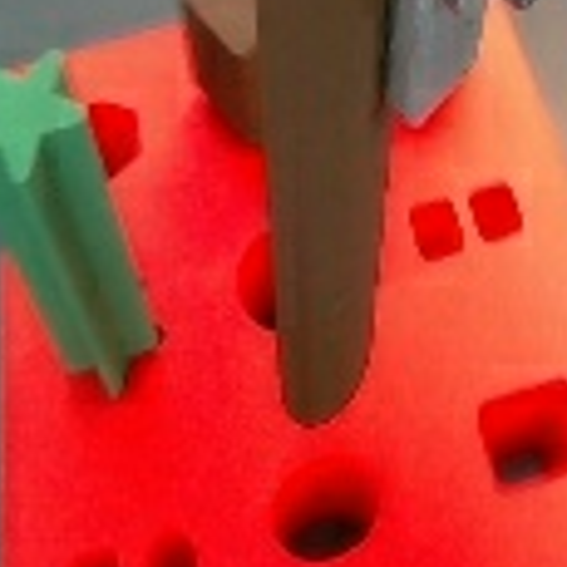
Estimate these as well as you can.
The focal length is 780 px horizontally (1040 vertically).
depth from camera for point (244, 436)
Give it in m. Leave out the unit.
0.28
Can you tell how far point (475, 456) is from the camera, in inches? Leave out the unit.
11
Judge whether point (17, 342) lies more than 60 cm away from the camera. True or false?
false
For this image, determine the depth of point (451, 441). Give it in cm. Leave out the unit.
27
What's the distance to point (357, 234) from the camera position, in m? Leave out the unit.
0.17
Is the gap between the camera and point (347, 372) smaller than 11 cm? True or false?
false
